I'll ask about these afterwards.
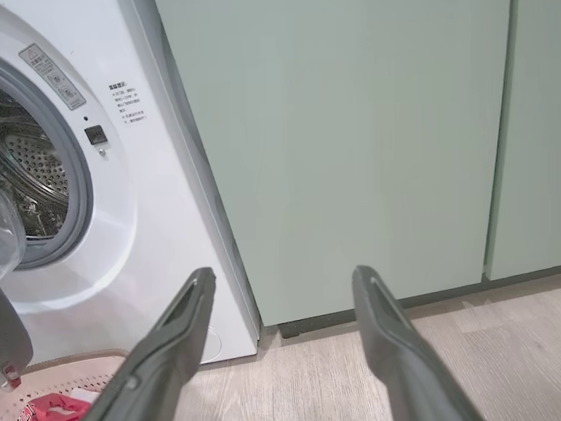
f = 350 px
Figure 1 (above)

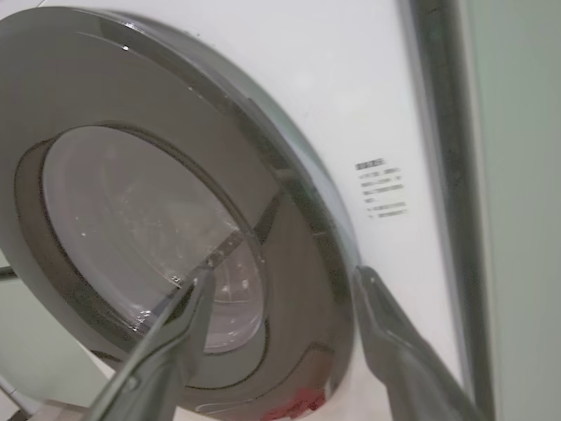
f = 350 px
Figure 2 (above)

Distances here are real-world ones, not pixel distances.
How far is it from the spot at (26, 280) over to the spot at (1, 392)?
80.9 cm.
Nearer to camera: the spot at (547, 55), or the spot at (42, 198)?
The spot at (547, 55).
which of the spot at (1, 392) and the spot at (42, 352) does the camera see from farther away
The spot at (1, 392).
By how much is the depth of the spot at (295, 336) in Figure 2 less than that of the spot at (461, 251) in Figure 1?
26.4 cm.
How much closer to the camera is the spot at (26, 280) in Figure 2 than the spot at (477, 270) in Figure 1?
14.1 cm.
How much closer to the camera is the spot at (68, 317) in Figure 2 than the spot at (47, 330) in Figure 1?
11.1 cm.
